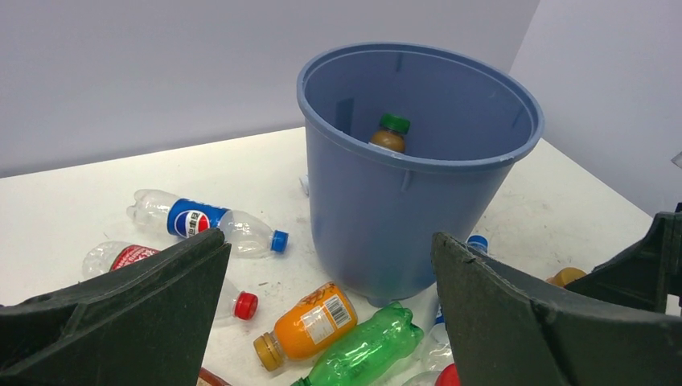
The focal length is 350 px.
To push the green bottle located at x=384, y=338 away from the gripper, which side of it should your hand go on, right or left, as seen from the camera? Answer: Left
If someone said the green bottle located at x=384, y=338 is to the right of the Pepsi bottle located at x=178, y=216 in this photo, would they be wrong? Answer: No
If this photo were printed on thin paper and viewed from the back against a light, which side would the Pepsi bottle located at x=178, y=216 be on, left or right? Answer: Right
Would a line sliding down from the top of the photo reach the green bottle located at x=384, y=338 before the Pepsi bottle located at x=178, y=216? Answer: No
